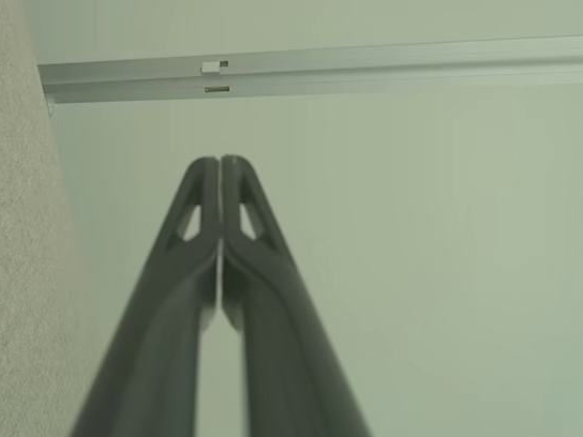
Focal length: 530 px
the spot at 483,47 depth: 67.7 centimeters.
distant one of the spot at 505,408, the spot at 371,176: The spot at 505,408.
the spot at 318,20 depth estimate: 65.7 centimeters.
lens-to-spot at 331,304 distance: 93.3 centimeters.
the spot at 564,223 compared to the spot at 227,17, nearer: The spot at 227,17.
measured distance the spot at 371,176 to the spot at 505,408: 58.3 centimeters.
